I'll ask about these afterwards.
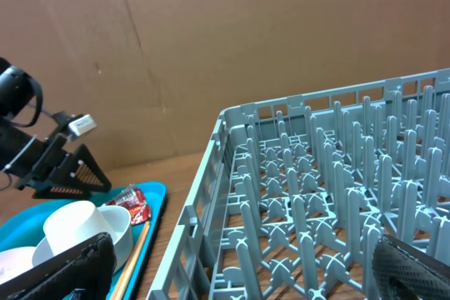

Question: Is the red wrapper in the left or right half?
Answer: left

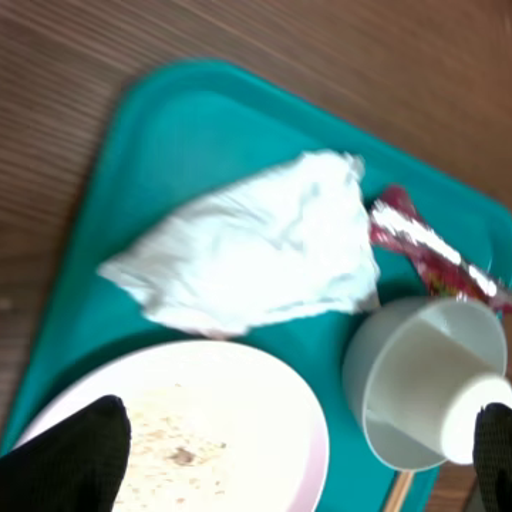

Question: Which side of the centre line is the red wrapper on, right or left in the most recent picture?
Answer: right

